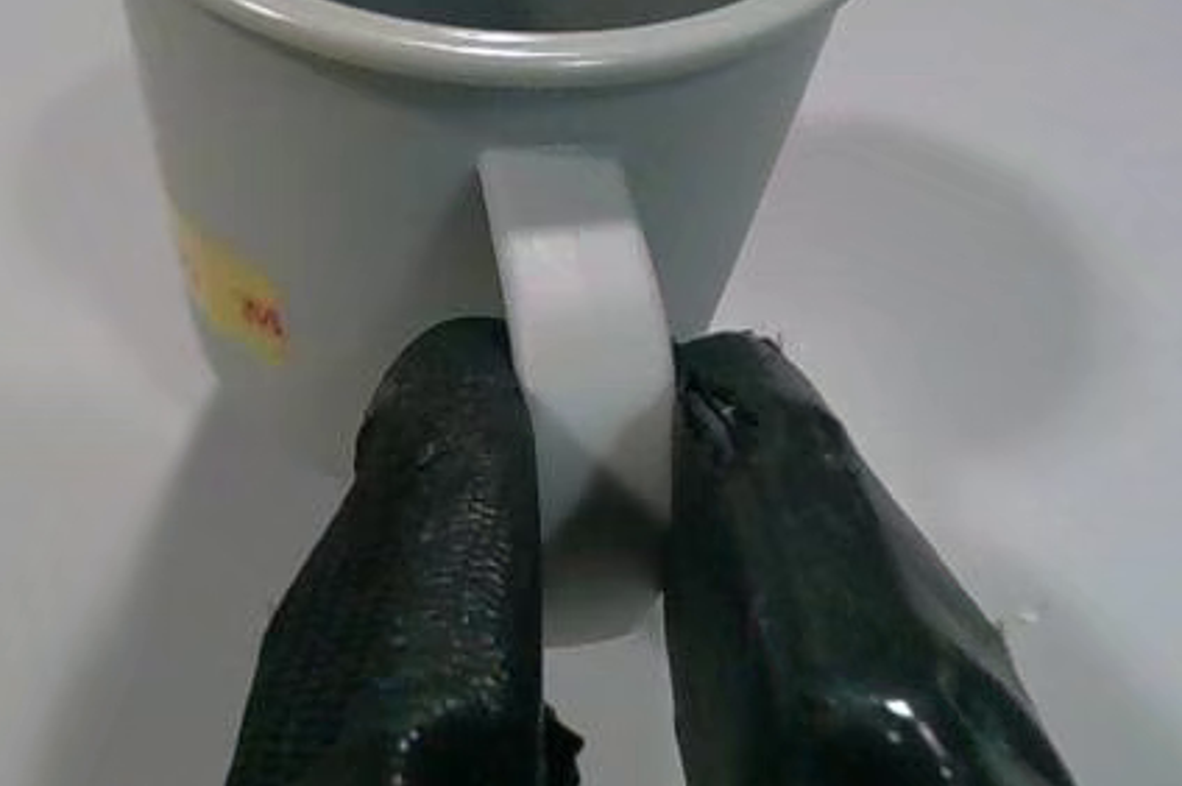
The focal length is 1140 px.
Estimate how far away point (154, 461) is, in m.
0.186
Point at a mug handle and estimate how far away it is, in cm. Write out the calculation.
Pixel: (564, 307)
Opposite edges: (561, 153), (628, 630)
Span in pixels = √((628 − 561)² + (630 − 153)²) = 482 px
Real span ≈ 3.8 cm
Depth = focal length × real span ÷ span in pixels = 1140 × 3.8 ÷ 482 = 9.0 cm
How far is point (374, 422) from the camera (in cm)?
7.9
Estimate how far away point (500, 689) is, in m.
0.061
